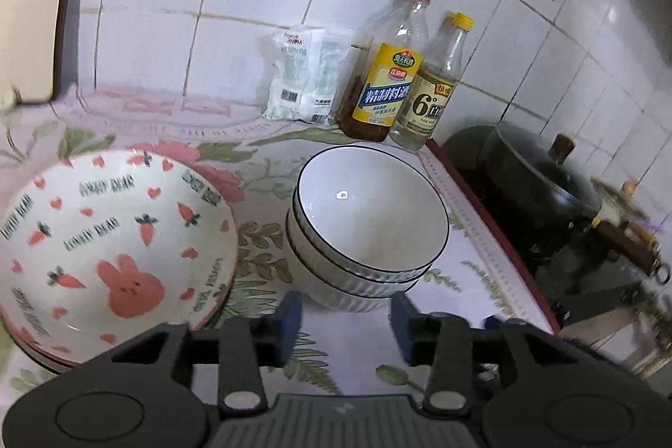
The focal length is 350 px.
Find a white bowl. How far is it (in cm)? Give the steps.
Pixel: (365, 209)
Opposite edges: (299, 177), (443, 249)
Size in the image = sqrt((443 - 299)^2 + (249 - 177)^2) = 161 px
Real size: about 11.8 cm
Distance = focal length * real size / size in the image = 350 * 11.8 / 161 = 25.7 cm
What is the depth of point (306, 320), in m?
0.278
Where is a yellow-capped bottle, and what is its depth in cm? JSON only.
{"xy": [441, 71], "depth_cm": 50.7}
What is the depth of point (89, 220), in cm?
23.7
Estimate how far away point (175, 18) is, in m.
0.392
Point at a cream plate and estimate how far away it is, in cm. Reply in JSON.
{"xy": [113, 244], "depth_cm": 23.3}
